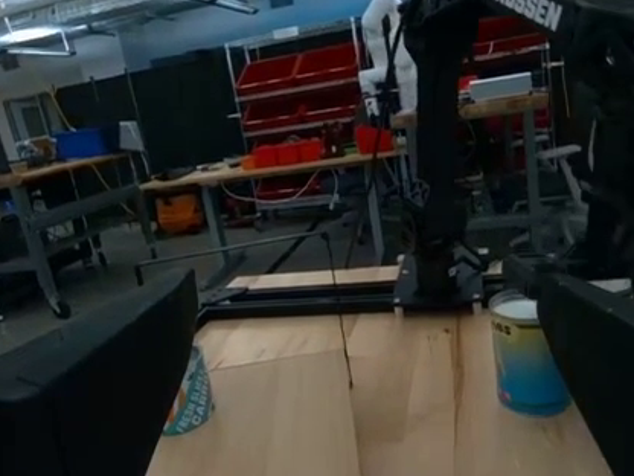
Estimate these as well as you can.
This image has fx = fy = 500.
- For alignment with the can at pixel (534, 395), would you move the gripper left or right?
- Right
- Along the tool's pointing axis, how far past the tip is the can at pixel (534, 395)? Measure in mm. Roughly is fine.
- Approx. 269 millimetres
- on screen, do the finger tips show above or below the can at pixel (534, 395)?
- Above
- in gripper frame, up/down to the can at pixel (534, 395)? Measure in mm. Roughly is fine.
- Down: 256 millimetres
